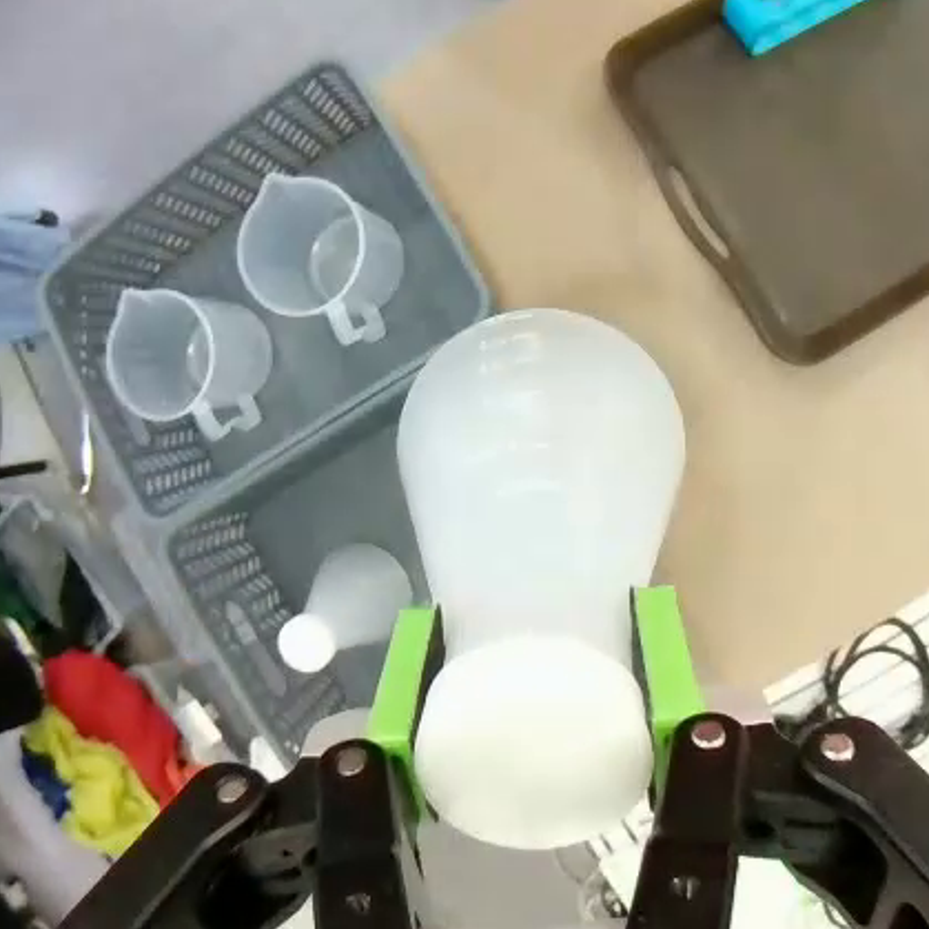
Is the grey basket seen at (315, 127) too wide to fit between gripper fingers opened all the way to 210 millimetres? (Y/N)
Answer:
Y
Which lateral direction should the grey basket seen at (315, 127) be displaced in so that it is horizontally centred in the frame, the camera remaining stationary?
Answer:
right
